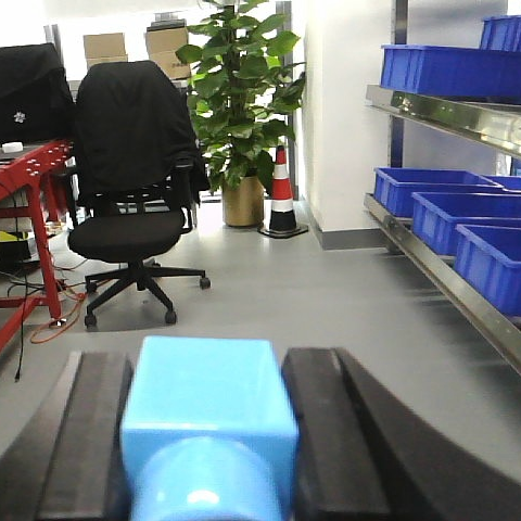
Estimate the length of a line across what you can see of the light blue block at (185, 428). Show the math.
Real size ≈ 2.7 cm
Opposite edges: (121, 428), (296, 428)
Size in pixels = 296 − 121 = 175 px
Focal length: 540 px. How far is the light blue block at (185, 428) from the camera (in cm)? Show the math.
Depth = focal length × real size ÷ size in pixels = 540 × 2.7 ÷ 175 = 8.3 cm
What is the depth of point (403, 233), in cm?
218.0
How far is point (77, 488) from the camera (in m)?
0.074
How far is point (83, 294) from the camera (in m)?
2.662
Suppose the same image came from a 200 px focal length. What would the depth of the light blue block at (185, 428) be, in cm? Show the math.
Depth = focal length × real size ÷ size in pixels = 200 × 2.7 ÷ 175 = 3.1 cm
